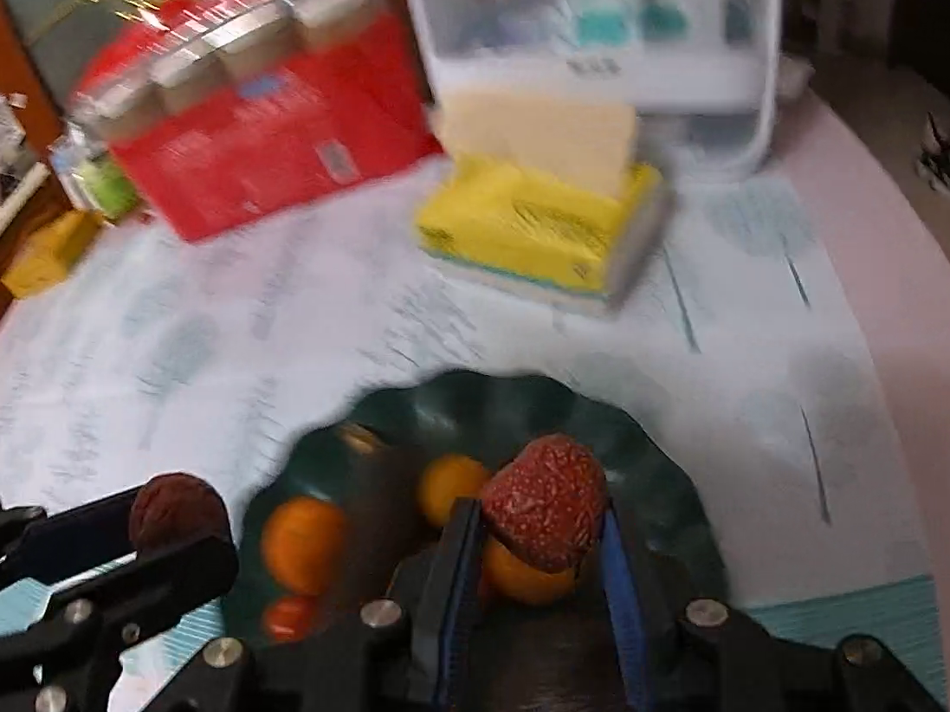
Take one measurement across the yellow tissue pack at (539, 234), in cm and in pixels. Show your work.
True span ≈ 7.3 cm
Edge pixels: (536, 295), (543, 172)
Span in pixels = √((543 − 536)² + (295 − 172)²) = 123 px
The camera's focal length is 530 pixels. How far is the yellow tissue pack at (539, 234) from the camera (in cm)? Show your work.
Depth = focal length × true span ÷ span in pixels = 530 × 7.3 ÷ 123 = 31.5 cm
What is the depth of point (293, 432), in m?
0.293
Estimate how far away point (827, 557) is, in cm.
21.0
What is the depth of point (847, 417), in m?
0.248
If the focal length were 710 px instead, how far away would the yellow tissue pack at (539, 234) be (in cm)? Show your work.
Depth = focal length × true span ÷ span in pixels = 710 × 7.3 ÷ 123 = 42.1 cm
